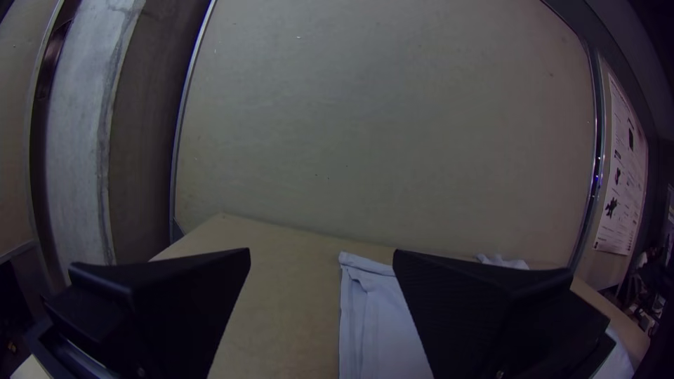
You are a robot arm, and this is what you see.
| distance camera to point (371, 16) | 48.4 centimeters |
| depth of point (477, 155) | 53.8 centimeters |
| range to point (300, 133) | 54.7 centimeters |
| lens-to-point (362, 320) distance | 27.7 centimeters |
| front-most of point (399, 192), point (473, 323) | point (473, 323) |
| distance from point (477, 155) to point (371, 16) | 45.0 centimeters |
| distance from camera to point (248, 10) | 47.2 centimeters |
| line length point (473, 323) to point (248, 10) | 69.7 centimeters |
